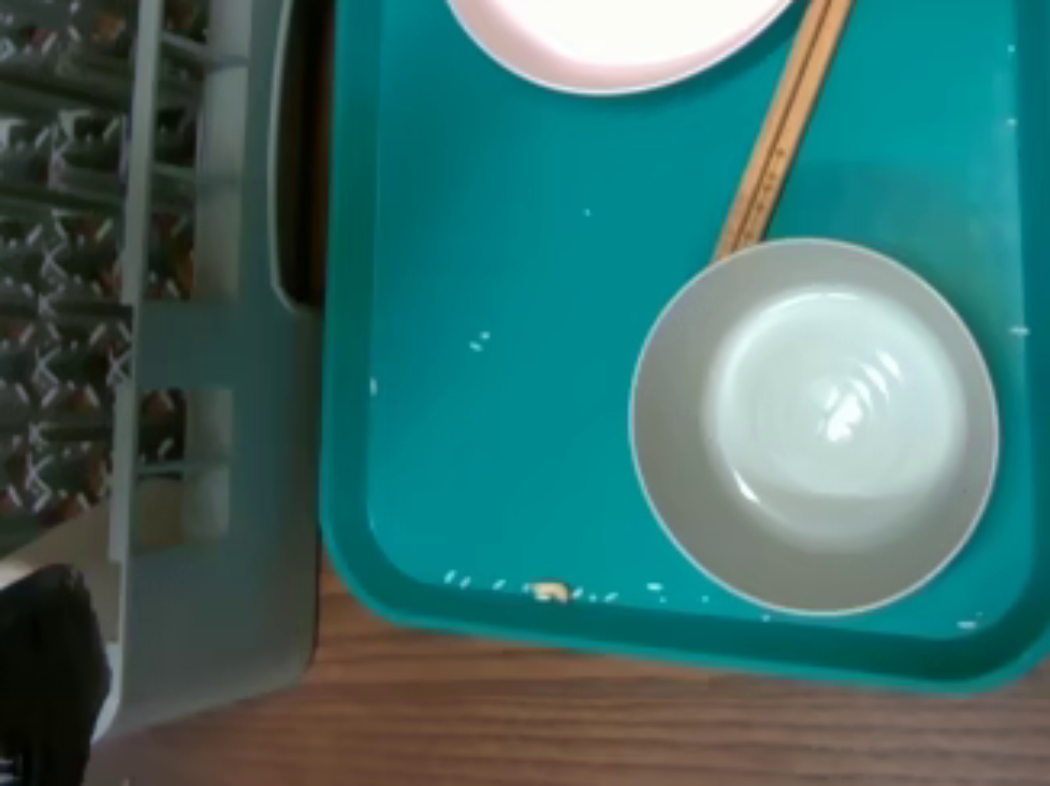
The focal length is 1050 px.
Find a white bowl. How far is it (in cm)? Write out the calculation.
Position in the image: (816, 410)
Opposite edges: (814, 243), (814, 613)
Apparent span = 613 − 243 = 370 px
True span ≈ 12.1 cm
Depth = focal length × true span ÷ apparent span = 1050 × 12.1 ÷ 370 = 34.3 cm
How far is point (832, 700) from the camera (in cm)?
37.0
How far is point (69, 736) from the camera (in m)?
0.09
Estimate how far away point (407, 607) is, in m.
0.44
